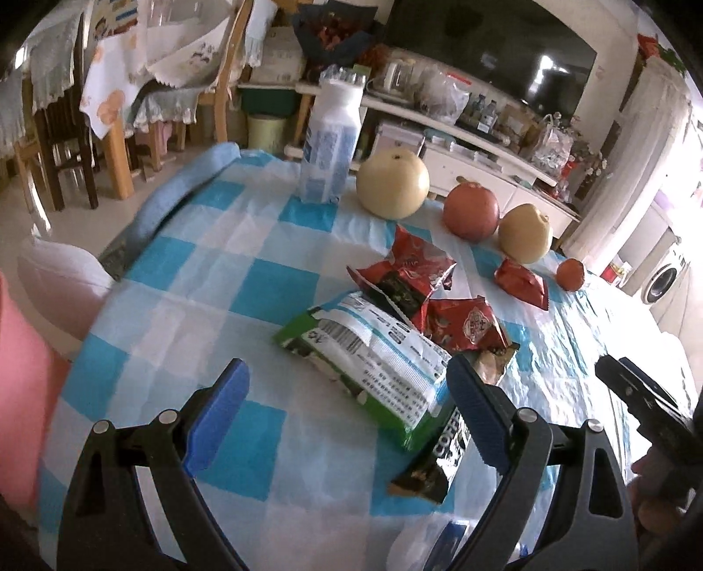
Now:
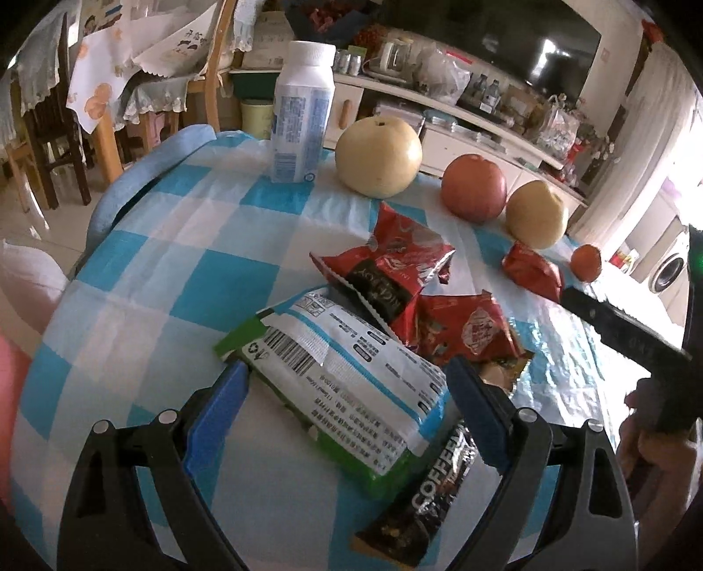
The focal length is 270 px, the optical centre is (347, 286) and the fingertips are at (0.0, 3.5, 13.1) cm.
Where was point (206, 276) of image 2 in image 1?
[257, 280]
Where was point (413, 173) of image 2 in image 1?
[421, 199]
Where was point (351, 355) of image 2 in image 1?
[387, 339]
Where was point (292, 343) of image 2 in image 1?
[345, 330]
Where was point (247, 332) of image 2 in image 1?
[302, 324]
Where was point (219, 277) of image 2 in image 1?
[269, 282]
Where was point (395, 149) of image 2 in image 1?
[407, 179]
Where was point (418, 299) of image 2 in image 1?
[429, 301]
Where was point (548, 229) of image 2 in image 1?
[535, 247]
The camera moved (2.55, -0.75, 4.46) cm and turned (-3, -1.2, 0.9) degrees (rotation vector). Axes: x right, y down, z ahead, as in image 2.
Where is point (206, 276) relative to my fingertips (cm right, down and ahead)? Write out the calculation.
Match in image 1: (257, 280)
Lens distortion: too large to triangulate
Estimated depth ~ 15.5 cm
Right of the camera ~ -9.0 cm
Down from the camera ~ -0.7 cm
From the fingertips = (right, down, depth) - fingertips = (-9.0, -0.7, 15.5) - (0.0, 3.5, 13.1) = (-9.0, -4.2, 2.4) cm
Is that point where the fingertips would close? no
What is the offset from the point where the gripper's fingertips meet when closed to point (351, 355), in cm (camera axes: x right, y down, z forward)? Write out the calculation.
Match in image 1: (387, 339)
Lens distortion: small
With the camera's turn undone = (387, 339) rotated by (3, 1.2, -0.9) degrees = (393, 324)
Disparity in x = 393 - 351 = 42 px
Pixels from centre = 393 - 347 = 46 px
Depth = (focal length * move right - pixels from centre * move ahead) / disparity = (270 * 2.55 - 46 * 4.46) / 42 = (688.5 - 205.16) / 42 = 483.34 / 42 = 11.5 cm
Right of the camera = (x - centre x) * depth / focal length = (351 - 347) * 11.5 / 270 = 0.2 cm
Down from the camera = (y - centre y) * depth / focal length = (355 - 286) * 11.5 / 270 = 2.9 cm
From the fingertips = (right, down, depth) - fingertips = (0.2, 2.9, 11.5) - (0.0, 3.5, 13.1) = (0.2, -0.6, -1.6) cm
Is that point where the fingertips would close? yes
